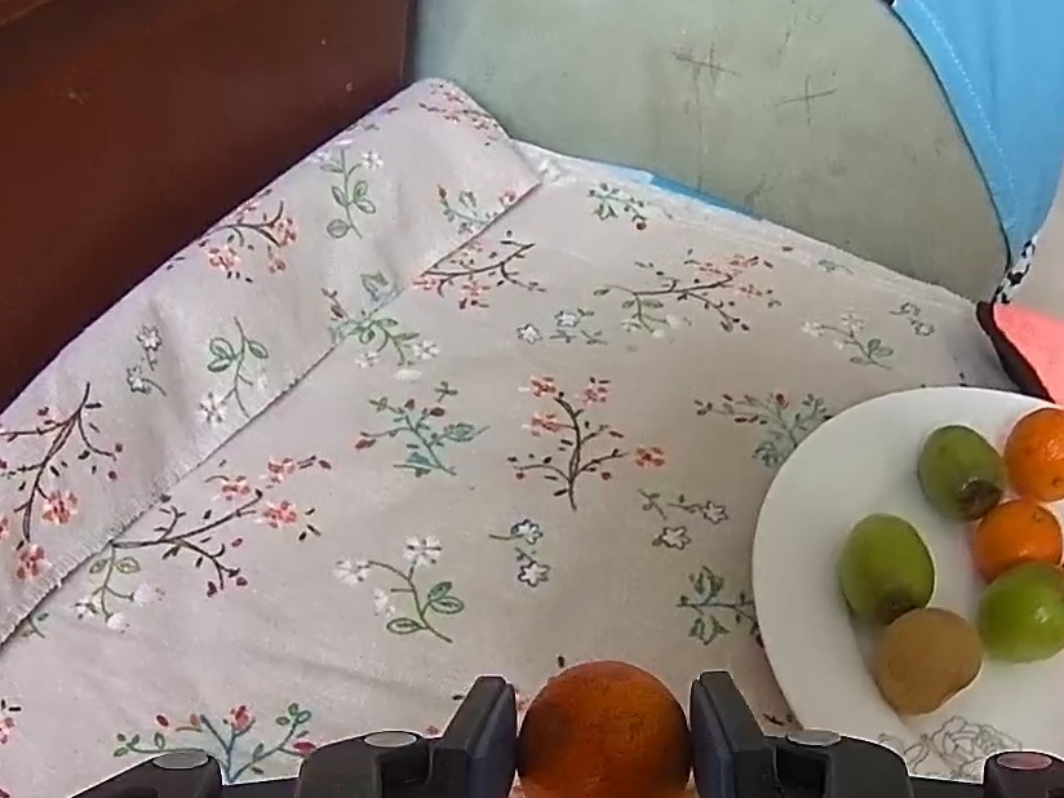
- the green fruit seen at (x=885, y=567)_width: 0.028 meters.
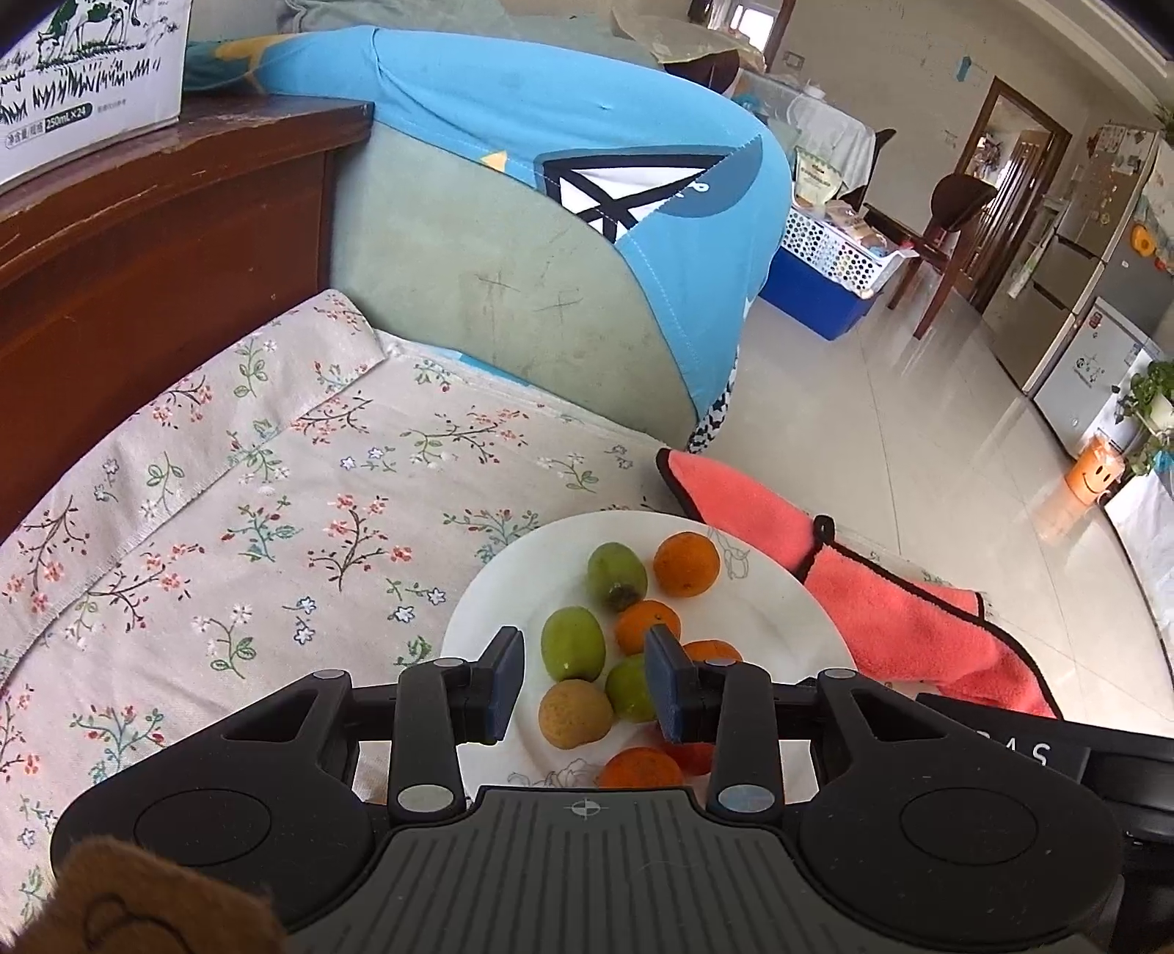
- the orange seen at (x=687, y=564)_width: 0.033 meters.
